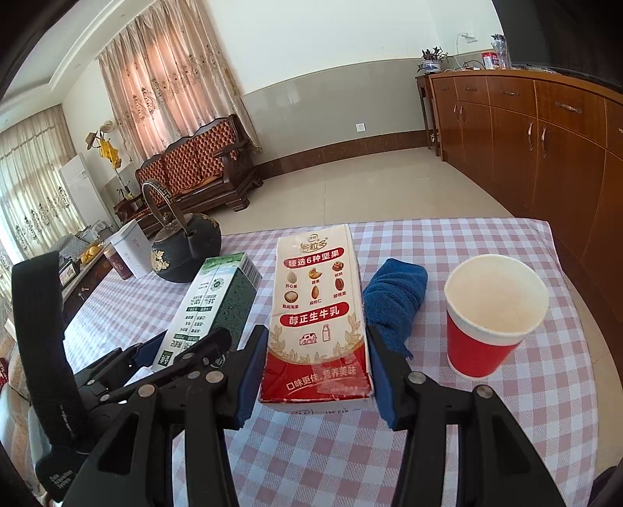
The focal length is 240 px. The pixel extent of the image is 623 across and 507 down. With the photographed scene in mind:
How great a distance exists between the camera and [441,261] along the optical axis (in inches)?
9.93

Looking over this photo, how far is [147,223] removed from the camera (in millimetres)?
2051

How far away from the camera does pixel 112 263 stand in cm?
46.8

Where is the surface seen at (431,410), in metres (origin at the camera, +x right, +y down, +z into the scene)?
(0.036, 0.043, 0.058)

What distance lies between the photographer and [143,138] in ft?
6.833

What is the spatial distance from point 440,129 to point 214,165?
2132 millimetres

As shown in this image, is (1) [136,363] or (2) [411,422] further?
(1) [136,363]

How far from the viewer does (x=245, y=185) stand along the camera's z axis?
2014mm

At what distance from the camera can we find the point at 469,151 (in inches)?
46.93

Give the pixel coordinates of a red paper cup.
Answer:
(491, 316)

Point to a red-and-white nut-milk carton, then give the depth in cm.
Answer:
[317, 312], 11.7 cm

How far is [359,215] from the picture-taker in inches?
51.66

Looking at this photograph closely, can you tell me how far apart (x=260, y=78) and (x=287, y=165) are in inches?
40.07

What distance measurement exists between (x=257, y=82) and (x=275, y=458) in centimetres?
262.4

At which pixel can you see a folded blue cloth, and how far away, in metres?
(397, 296), 0.172 metres

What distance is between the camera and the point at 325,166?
7.439 ft

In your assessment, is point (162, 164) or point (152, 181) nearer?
point (152, 181)

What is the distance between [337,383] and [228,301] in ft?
0.389

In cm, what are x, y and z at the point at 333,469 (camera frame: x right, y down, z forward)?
(1.4, 14.5, 12.7)

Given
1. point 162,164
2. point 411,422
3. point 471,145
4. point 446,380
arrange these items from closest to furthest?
point 411,422, point 446,380, point 471,145, point 162,164

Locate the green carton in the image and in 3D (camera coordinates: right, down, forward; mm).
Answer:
[210,304], at (-80, 28, 173)
